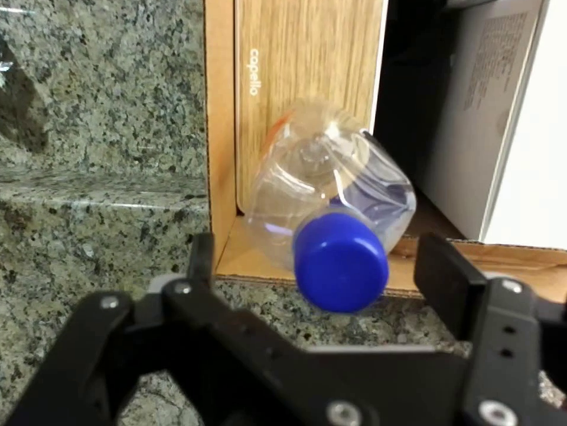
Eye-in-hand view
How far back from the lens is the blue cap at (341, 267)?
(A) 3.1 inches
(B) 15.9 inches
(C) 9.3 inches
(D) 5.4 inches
D
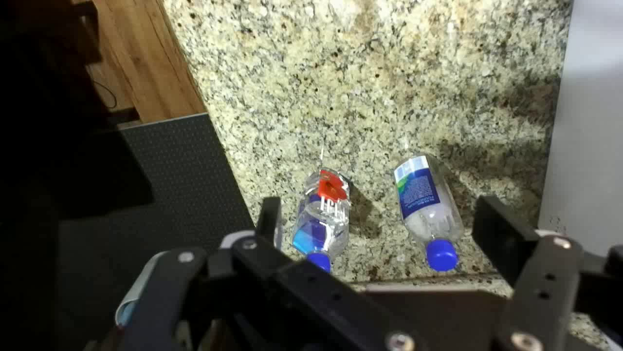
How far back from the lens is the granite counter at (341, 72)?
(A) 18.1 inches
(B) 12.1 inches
A
